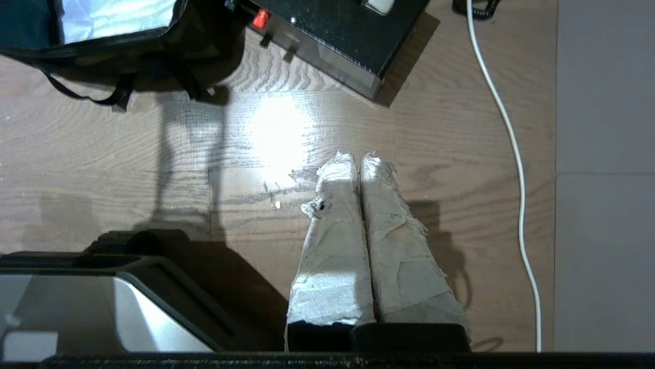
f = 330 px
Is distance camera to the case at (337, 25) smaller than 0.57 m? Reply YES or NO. YES.
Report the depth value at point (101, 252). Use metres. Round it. That's 0.46 m.
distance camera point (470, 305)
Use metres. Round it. It's roughly 0.59 m from the lens.
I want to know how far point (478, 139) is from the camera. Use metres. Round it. Roughly 0.57 m from the viewpoint.
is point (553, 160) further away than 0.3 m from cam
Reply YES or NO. YES.
